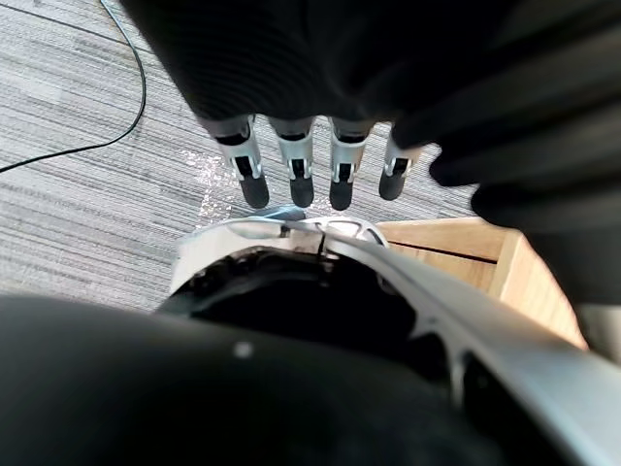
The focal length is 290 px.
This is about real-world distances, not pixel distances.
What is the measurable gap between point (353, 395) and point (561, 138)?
0.216ft

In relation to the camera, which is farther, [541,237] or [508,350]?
[541,237]

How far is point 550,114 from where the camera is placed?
6.1 centimetres

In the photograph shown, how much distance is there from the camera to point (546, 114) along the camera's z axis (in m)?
0.06

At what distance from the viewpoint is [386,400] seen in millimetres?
46

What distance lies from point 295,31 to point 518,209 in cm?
6.8

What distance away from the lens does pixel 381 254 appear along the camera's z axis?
10.4cm

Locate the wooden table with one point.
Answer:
(465,254)

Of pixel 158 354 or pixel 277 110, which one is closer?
pixel 158 354

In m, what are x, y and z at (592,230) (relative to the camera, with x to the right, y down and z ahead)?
(0.065, -0.003, 0.070)

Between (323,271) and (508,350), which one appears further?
(323,271)

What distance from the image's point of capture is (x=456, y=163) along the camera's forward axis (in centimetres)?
7.6

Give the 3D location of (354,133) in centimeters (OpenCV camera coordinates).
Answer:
(1.5, -4.4, 12.0)

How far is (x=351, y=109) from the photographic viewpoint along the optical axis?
7.8 centimetres

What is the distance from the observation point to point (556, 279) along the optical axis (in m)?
0.09

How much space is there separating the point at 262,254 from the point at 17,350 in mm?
94

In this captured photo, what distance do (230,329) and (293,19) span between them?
0.202ft

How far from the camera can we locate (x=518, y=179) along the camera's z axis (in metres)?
0.07
